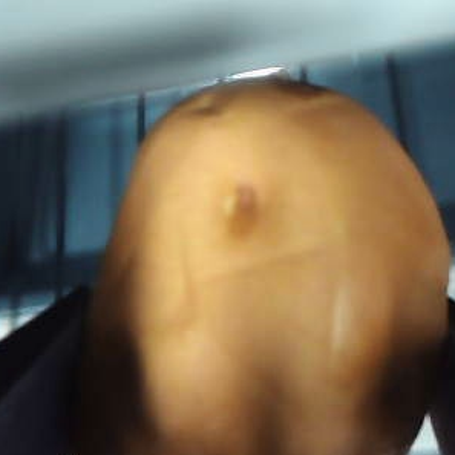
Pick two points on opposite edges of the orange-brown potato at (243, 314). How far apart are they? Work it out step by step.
True size ≈ 5.4 cm
Opposite edges: (93, 298), (442, 337)
Size in pixels = √((442 − 93)² + (337 − 298)²) = 351 px
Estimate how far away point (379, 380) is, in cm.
9.3
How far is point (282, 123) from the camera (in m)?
0.098
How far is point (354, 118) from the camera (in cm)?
10.5
